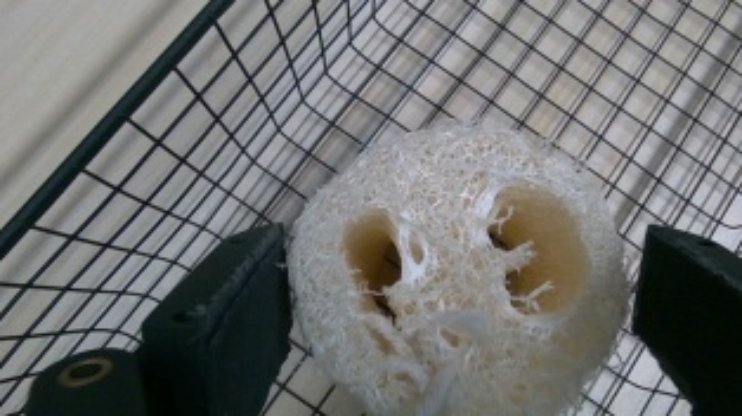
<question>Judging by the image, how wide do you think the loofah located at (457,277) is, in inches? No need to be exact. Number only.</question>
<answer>2</answer>
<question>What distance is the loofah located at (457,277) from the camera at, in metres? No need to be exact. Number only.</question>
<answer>0.09</answer>
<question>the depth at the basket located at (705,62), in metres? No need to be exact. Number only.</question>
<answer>0.19</answer>
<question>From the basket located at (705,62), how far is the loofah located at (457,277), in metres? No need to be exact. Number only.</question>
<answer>0.16</answer>
